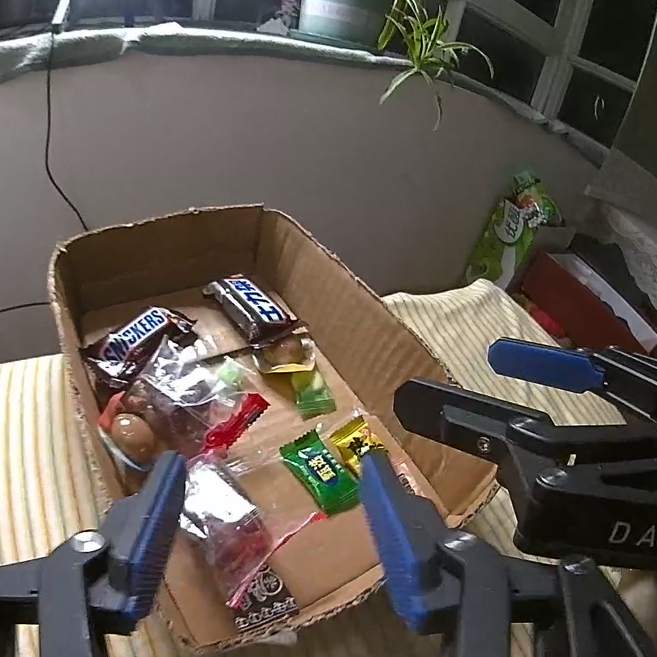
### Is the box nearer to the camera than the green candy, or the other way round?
The green candy.

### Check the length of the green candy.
1.9 inches.

